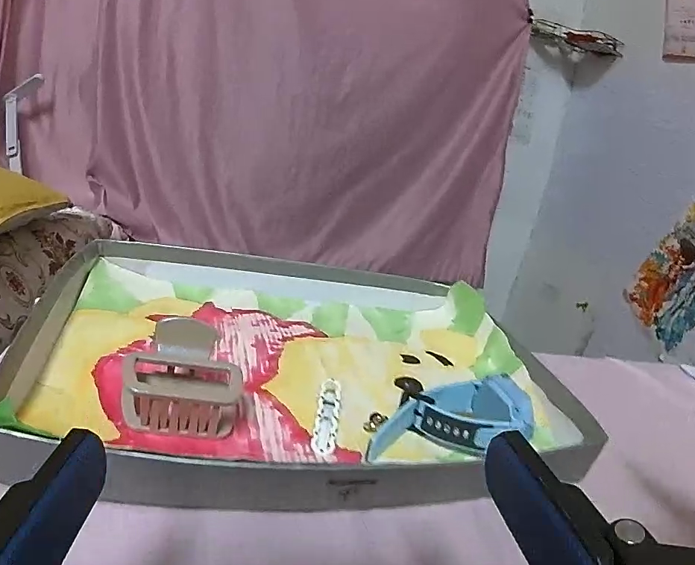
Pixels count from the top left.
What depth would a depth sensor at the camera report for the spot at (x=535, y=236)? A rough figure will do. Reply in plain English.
The depth at the spot at (x=535, y=236) is 63 inches.
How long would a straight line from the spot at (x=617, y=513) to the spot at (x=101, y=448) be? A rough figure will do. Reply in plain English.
The direct distance between the spot at (x=617, y=513) and the spot at (x=101, y=448) works out to 12 inches.
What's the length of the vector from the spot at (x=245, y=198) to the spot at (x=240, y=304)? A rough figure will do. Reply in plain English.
In the real scene, the spot at (x=245, y=198) and the spot at (x=240, y=304) are separated by 40 inches, point to point.
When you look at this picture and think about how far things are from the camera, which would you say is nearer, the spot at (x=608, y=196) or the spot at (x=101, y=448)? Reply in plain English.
Of the two, the spot at (x=608, y=196) and the spot at (x=101, y=448), the one nearest the camera is the spot at (x=101, y=448).
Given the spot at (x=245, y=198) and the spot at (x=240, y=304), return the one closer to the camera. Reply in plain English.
In this photo, of the spot at (x=245, y=198) and the spot at (x=240, y=304), the one closer to the camera is the spot at (x=240, y=304).
